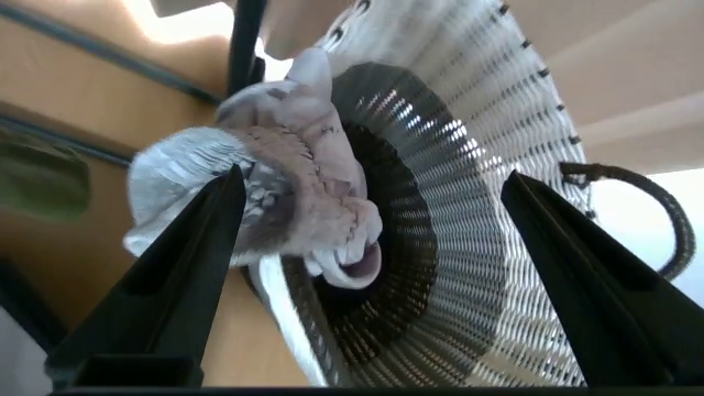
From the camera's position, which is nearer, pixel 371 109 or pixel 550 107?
pixel 550 107

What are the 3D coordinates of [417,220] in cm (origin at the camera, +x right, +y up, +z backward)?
(12.6, -3.6, -66.3)

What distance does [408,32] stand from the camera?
1.371ft

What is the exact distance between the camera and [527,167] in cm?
42.9

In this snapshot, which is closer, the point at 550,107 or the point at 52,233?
the point at 550,107

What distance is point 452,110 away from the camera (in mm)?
487

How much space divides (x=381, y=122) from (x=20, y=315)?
2.017 feet

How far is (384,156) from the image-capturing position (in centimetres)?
63.9

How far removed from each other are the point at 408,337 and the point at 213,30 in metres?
0.645

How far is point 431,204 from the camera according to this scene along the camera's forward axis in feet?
2.079

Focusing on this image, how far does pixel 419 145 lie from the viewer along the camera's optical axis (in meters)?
0.586

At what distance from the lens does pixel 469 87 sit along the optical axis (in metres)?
0.440

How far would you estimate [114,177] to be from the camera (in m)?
0.567

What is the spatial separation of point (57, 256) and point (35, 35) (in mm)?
333

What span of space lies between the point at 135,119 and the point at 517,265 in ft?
2.033

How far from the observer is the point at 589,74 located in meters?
0.583

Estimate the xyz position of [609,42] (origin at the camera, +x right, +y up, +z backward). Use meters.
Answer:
(0.385, 0.235, -0.521)

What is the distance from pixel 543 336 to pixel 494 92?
11.46 inches

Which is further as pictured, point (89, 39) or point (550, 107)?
point (89, 39)

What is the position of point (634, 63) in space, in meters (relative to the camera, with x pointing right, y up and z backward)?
(0.429, 0.208, -0.532)

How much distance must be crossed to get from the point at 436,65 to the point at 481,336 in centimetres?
37.0
